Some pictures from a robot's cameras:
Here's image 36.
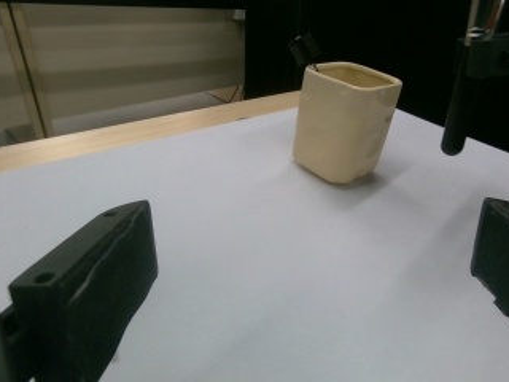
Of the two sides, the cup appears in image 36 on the right.
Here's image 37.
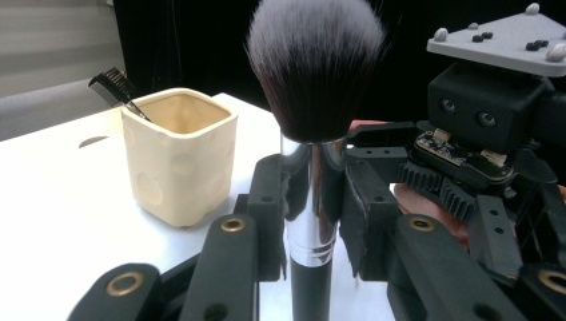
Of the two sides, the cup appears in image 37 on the left.
